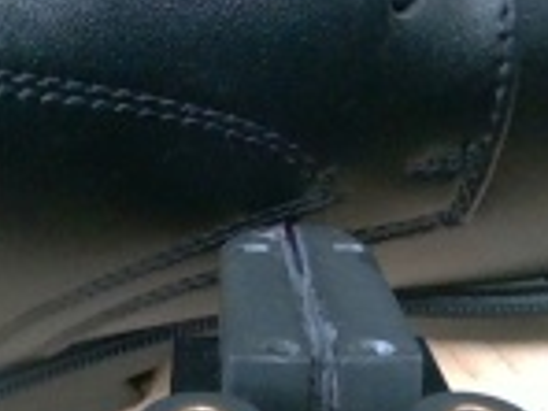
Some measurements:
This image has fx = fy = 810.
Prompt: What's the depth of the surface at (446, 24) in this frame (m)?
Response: Around 0.101 m.

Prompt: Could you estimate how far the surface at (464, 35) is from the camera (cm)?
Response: Around 10.1 cm.

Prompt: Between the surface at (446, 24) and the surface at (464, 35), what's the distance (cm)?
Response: Around 0.3 cm.

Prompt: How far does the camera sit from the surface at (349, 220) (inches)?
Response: Around 4.5 in.

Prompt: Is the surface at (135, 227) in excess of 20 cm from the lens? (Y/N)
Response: N.

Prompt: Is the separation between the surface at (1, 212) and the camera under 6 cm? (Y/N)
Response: N.

